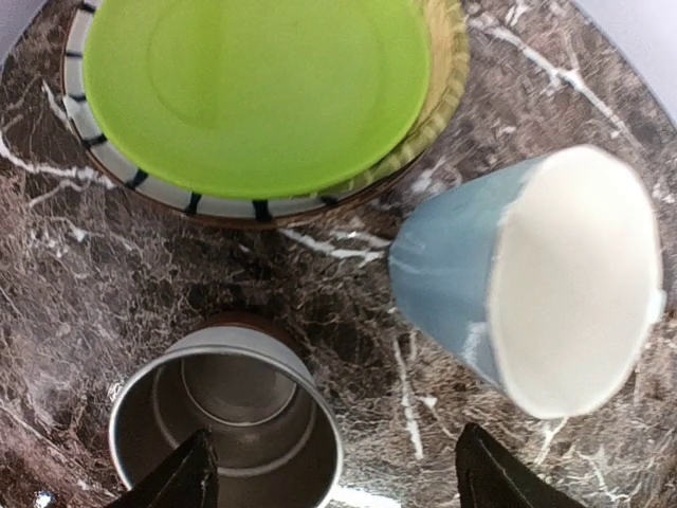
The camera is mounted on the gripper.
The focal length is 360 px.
Check whether the end effector's approach axis comes within 3.5 centimetres of the light blue mug at (506, 265).
nope
Relative to my gripper, is the lime-green plate at (238, 100) on the left or the right?
left
Is the gripper going to be short of the lime-green plate at (238, 100) even after moving 4 centimetres in the direction it points?
yep
How big a vertical shift, in the gripper's own frame, aims the gripper at the lime-green plate at (238, 100) (centimetres)?
up by 9.0 centimetres
How far must the end effector move forward until its tips are level with the light blue mug at (506, 265) (centimetres)?
1.1 centimetres
